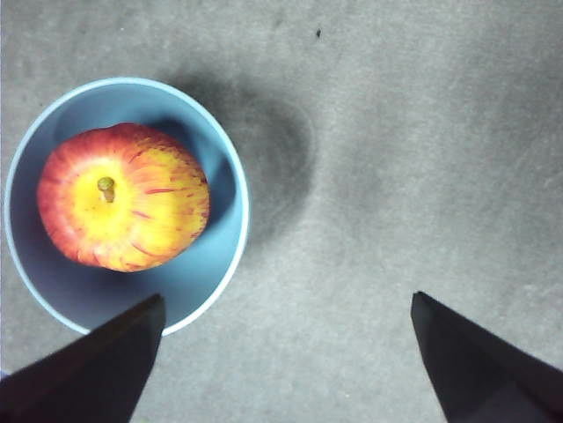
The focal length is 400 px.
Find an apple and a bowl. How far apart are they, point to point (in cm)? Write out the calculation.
Apple: pixel (124, 196), depth ≈ 17.6 cm
Bowl: pixel (203, 274), depth ≈ 20.8 cm
Gap in the image plane ≈ 4.8 cm
Depth gap = 20.8 − 17.6 = 3.2 cm
Total distance = √(gap in the image plane² + depth gap²) = √(4.8² + 3.2²) = 5.8 cm
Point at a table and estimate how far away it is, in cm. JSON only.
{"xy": [396, 159], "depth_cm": 21.9}
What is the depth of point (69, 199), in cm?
17.6
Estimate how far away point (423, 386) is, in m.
0.219
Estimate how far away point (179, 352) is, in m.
0.239
